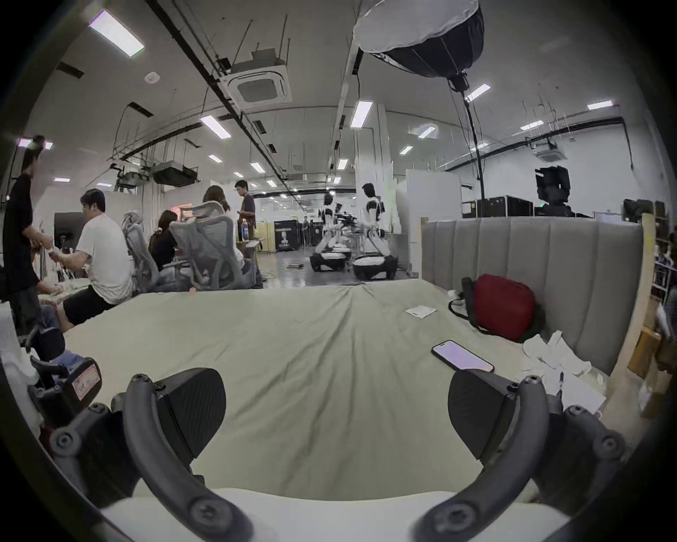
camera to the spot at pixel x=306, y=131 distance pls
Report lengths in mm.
5535 millimetres
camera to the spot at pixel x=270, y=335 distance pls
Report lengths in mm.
571 millimetres
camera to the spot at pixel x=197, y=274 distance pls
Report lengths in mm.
1082 millimetres
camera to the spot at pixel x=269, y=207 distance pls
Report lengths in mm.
6746 millimetres
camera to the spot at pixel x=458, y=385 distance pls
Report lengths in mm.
81 millimetres
